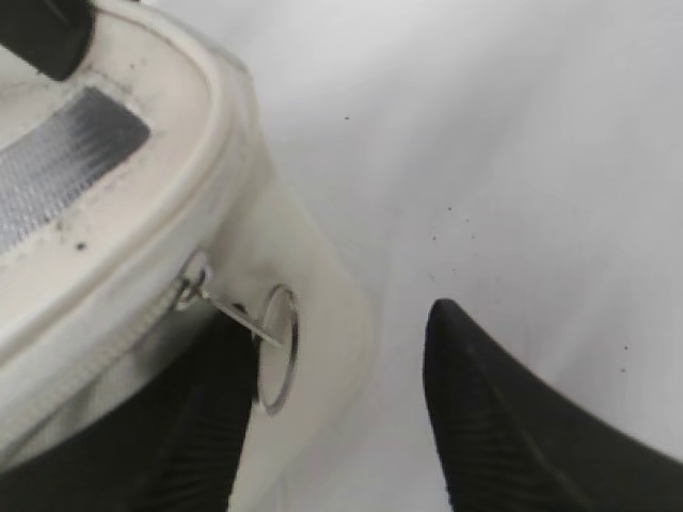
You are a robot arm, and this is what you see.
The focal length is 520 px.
What's the distance from my viewpoint to the bag near <155, 235>, in mm? No need to be exact. Answer in a sentence.
Answer:
It's roughly 79 millimetres from the lens.
What lateral and vertical jog brings the TCP onto the line toward the bag near <155, 235>, in mm? No need to be exact. Answer in a sentence.
Answer:
Jog 28 millimetres left and 41 millimetres up.
